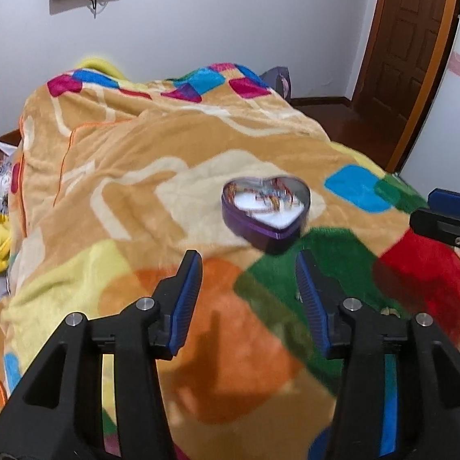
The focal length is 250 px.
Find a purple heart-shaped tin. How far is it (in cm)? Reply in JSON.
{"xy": [265, 211], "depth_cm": 26.3}
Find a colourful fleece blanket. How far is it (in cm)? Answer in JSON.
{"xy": [121, 172], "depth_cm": 30.7}
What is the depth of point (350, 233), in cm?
26.1
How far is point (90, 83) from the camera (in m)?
0.487
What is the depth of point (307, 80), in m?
1.838
